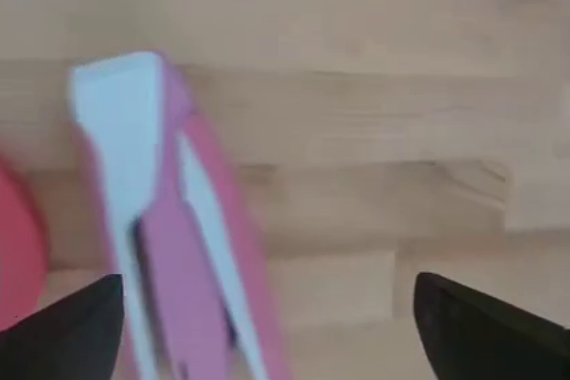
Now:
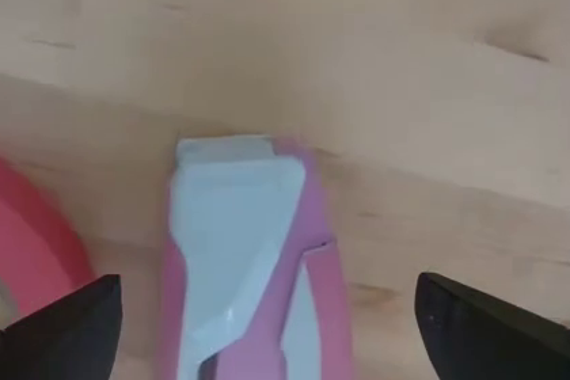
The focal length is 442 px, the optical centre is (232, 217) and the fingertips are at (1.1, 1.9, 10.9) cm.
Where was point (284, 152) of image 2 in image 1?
[142, 53]
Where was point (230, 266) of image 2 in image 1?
[127, 140]
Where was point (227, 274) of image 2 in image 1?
[127, 147]
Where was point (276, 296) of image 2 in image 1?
[167, 160]
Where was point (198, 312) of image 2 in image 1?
[115, 181]
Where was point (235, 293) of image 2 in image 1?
[137, 159]
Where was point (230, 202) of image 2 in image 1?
[113, 92]
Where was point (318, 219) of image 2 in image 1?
[180, 96]
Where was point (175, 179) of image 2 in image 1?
[72, 90]
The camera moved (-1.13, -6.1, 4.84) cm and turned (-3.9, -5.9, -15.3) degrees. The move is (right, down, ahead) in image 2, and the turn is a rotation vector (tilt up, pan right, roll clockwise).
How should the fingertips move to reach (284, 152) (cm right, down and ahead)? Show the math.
Match in image 1: (142, 53)
Lens distortion: small
Corrected for the turn = (142, 53) rotated by (3.9, 5.9, 15.3) degrees = (237, 8)
Parallax in y = 8 - 152 = -144 px
Pixels from centre = 8 - 217 = -209 px
Depth = (focal length · move down - pixels from centre · move ahead) / parallax = (442 · (-6.1) - (-209) · 4.84) / (-144) = (-2696.2 - (-1011.56)) / (-144) = -1684.64 / (-144) = 11.7 cm
Right of the camera = (x - centre x) · depth / focal length = (284 - 232) · 11.7 / 442 = 1.4 cm
Down from the camera = (y - centre y) · depth / focal length = (152 - 217) · 11.7 / 442 = -1.7 cm
Offset = (right, down, depth) - fingertips = (1.4, -1.7, 11.7) - (1.1, 1.9, 10.9) = (0.3, -3.6, 0.8) cm
Would the fingertips close on that exact spot? no
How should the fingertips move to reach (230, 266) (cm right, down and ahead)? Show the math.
Match in image 1: (127, 140)
Lens distortion: small
Corrected for the turn = (127, 140) rotated by (3.9, 5.9, 15.3) degrees = (200, 91)
Parallax in y = 91 - 266 = -175 px
Pixels from centre = 91 - 217 = -126 px
Depth = (focal length · move down - pixels from centre · move ahead) / parallax = (442 · (-6.1) - (-126) · 4.84) / (-175) = (-2696.2 - (-609.84)) / (-175) = -2086.36 / (-175) = 11.9 cm
Right of the camera = (x - centre x) · depth / focal length = (230 - 232) · 11.9 / 442 = -0.1 cm
Down from the camera = (y - centre y) · depth / focal length = (266 - 217) · 11.9 / 442 = 1.3 cm
Offset = (right, down, depth) - fingertips = (-0.1, 1.3, 11.9) - (1.1, 1.9, 10.9) = (-1.2, -0.6, 1.0) cm
Would the fingertips close on that exact spot? maybe
